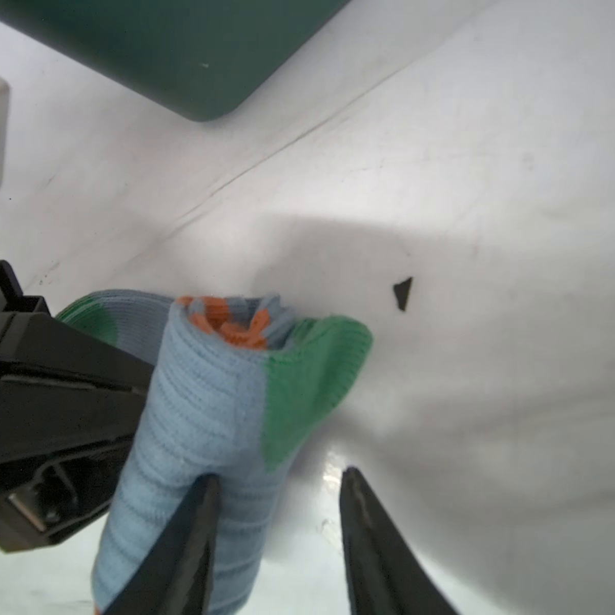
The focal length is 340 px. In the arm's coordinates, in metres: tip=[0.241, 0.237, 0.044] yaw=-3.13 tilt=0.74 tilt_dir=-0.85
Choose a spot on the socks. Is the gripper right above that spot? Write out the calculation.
Socks: pixel (202, 405)
Going straight down, the gripper lands at: (272, 487)
Gap right in the image ≈ -0.008 m
Gap up in the image ≈ 0.024 m
Image right, in the arm's axes = (cos(yaw), sin(yaw)) = (cos(-3.13), sin(-3.13)) = (-1.000, -0.012)
Image up, in the arm's axes = (-sin(yaw), cos(yaw)) = (0.012, -1.000)
Move = gap right · image right + gap up · image up = -0.008 · (-1.000, -0.012) + 0.024 · (0.012, -1.000) = (0.008, -0.024) m
Target = tip + move = (0.241, 0.237) + (0.008, -0.024) = (0.249, 0.213) m
Distance to move = √(0.008² + (-0.024)²) = 0.025 m
Lined up (within 0.02 m)? 0.025 ≥ 0.02, so no
